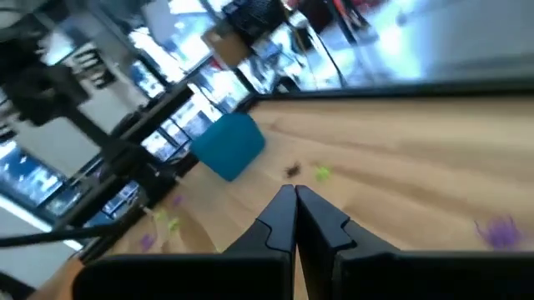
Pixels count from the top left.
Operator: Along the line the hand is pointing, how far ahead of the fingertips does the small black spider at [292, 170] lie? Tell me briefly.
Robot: Looks like 283mm.
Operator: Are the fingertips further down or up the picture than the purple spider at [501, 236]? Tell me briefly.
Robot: The fingertips are further up in the picture.
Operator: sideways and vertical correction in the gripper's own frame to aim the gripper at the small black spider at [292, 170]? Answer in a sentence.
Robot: Go 19mm to the right and 120mm down.
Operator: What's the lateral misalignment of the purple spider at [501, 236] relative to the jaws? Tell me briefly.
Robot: Close to 152mm to the right.
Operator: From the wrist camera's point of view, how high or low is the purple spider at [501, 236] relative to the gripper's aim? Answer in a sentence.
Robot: Shift 69mm down to line up.
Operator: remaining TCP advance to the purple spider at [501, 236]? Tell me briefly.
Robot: Roughly 61mm.
